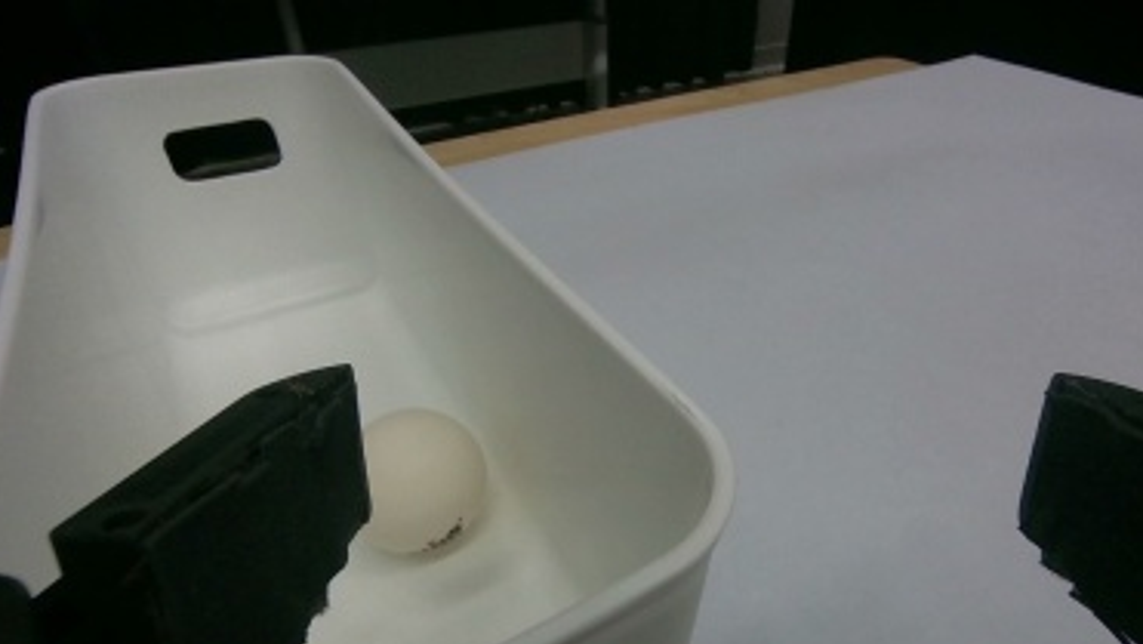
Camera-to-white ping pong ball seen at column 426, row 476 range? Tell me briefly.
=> Looks like 183 millimetres.
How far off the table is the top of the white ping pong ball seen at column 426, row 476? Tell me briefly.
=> It reaches 37 millimetres.
